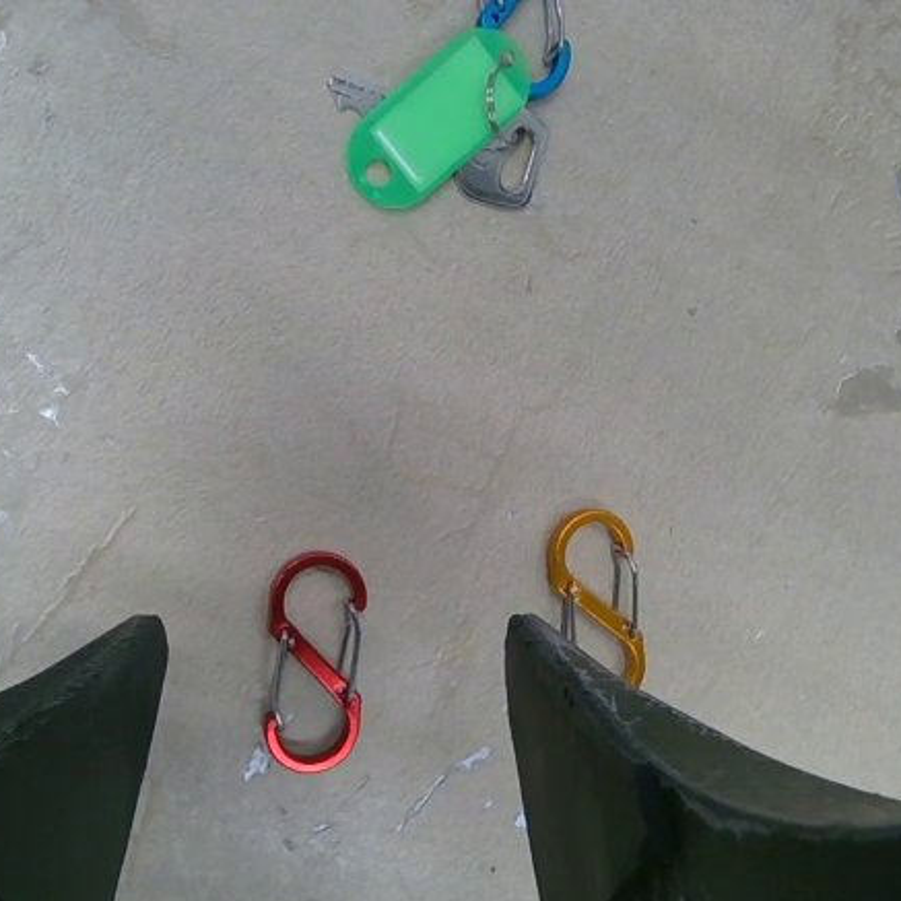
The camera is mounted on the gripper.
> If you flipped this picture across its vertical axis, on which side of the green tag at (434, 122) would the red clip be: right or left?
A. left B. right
B
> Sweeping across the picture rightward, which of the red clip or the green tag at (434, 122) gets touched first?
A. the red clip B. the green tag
A
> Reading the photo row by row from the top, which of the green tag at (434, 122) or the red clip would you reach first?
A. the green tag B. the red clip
A
